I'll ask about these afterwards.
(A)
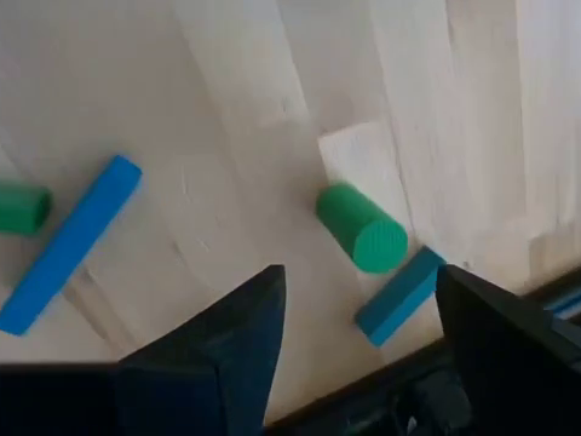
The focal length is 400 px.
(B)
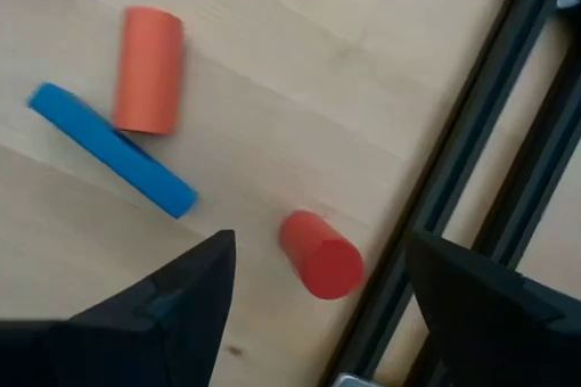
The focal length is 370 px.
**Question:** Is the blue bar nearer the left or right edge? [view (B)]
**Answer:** left

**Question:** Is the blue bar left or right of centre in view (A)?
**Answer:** left

